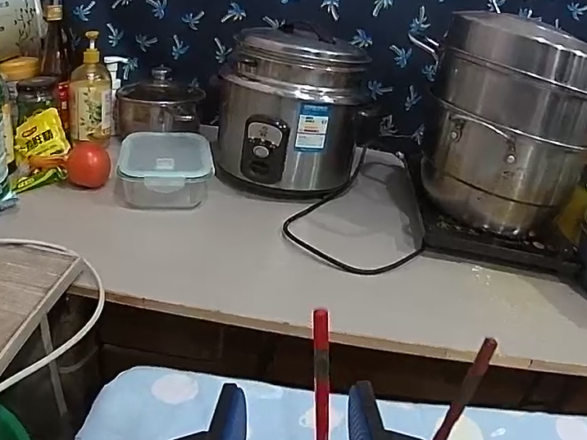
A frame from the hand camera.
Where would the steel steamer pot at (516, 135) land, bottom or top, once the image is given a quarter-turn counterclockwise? top
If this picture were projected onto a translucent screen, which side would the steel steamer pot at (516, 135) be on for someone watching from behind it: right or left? left
